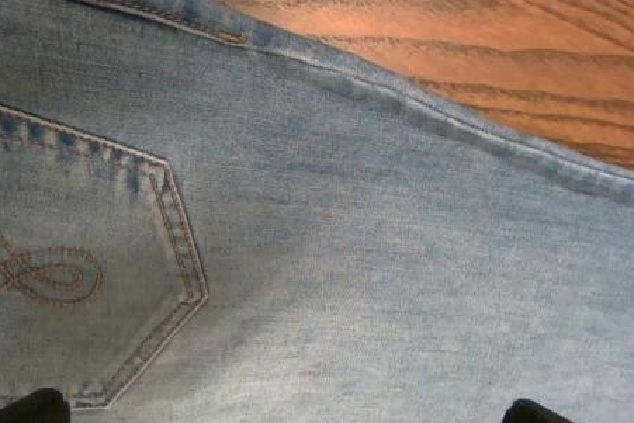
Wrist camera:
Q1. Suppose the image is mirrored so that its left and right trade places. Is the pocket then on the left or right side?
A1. right

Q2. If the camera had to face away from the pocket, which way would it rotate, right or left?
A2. right

